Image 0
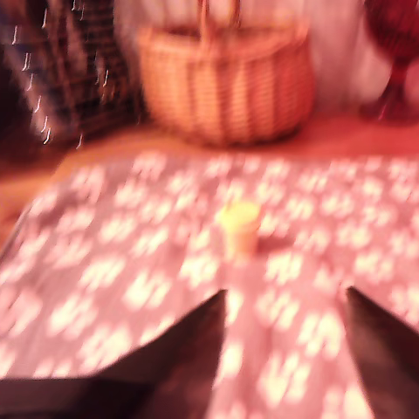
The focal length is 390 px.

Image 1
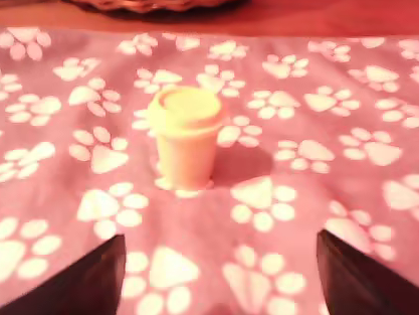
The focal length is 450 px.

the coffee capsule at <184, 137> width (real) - 1 inch
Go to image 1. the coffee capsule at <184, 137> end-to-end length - 2 inches
